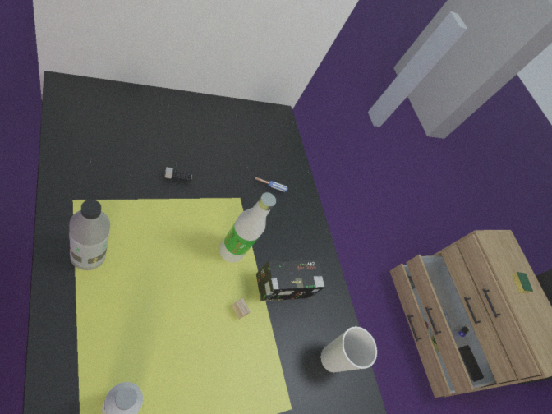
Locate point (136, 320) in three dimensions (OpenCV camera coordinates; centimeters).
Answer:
(-26.8, 21.9, 77.0)

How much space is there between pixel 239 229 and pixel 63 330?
362 millimetres

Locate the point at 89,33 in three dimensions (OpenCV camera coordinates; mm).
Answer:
(-428, -398, 920)

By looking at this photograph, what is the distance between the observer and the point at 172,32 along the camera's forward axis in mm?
963

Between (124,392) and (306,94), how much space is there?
2.553 meters

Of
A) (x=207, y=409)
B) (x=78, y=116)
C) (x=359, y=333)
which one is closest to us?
(x=207, y=409)

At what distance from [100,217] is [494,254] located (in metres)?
1.786

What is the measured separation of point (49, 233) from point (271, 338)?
49.6 cm

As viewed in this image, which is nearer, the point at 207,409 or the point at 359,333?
the point at 207,409

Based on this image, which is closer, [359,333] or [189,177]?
[359,333]

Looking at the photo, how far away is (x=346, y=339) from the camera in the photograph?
34.15 inches

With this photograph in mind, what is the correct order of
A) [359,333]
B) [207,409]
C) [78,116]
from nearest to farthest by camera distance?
1. [207,409]
2. [359,333]
3. [78,116]

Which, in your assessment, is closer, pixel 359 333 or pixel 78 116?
pixel 359 333

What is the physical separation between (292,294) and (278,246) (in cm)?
14.2

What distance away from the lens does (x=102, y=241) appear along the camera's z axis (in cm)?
70.7

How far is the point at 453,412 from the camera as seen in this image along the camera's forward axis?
199.8 centimetres

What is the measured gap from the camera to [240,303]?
2.755ft

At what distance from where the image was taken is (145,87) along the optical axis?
1.080 m

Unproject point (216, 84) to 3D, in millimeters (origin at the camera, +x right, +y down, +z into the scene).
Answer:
(-170, -349, 1136)

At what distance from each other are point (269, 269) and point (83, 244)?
1.192ft

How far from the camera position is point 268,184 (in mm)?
1068

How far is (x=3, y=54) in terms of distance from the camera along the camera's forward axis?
2036 mm

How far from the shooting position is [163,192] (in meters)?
0.937
